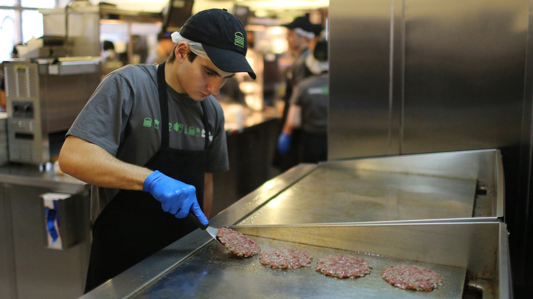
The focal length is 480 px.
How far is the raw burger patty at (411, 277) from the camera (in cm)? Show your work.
Opposite edges: (381, 274), (442, 280)
Physical size ≈ 16.1 cm
Size in the image = √((442 − 381)² + (280 − 274)²) = 61 px
Depth = focal length × physical size ÷ size in the image = 480 × 16.1 ÷ 61 = 126.7 cm
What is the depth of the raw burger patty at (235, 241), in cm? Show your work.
Opposite edges: (216, 233), (257, 254)
Physical size ≈ 13.7 cm
Size in the image = √((257 − 216)² + (254 − 233)²) = 46 px
Depth = focal length × physical size ÷ size in the image = 480 × 13.7 ÷ 46 = 143.0 cm
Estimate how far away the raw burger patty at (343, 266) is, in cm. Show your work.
Opposite edges: (315, 266), (372, 268)
Physical size ≈ 15.5 cm
Size in the image = √((372 − 315)² + (268 − 266)²) = 57 px
Depth = focal length × physical size ÷ size in the image = 480 × 15.5 ÷ 57 = 130.5 cm
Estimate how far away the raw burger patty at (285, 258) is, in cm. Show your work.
Opposite edges: (259, 258), (312, 258)
Physical size ≈ 15.0 cm
Size in the image = 312 − 259 = 53 px
Depth = focal length × physical size ÷ size in the image = 480 × 15.0 ÷ 53 = 135.8 cm
